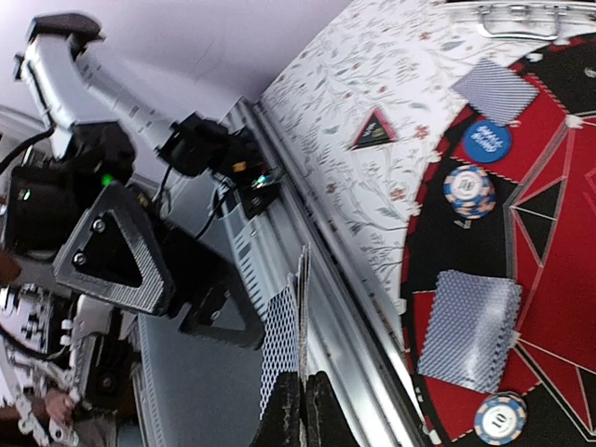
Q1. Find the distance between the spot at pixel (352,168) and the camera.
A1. 37.8 cm

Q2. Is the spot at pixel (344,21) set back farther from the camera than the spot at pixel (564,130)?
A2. yes

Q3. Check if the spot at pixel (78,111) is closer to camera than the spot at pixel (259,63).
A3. yes

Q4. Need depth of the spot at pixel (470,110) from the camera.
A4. 28.7 cm

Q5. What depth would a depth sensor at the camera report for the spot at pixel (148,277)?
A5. 12.4 cm

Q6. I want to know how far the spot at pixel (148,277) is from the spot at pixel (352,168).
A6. 29.8 cm

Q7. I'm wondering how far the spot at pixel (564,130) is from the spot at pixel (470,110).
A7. 10.4 cm

